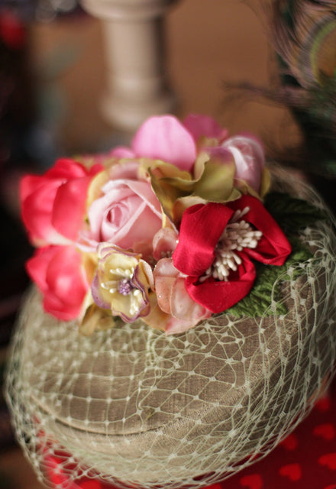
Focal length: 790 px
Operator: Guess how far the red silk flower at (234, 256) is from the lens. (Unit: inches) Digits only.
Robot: 17
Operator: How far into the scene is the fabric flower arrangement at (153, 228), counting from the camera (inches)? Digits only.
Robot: 18
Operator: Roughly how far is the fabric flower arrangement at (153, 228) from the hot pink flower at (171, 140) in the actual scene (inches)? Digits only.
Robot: 2
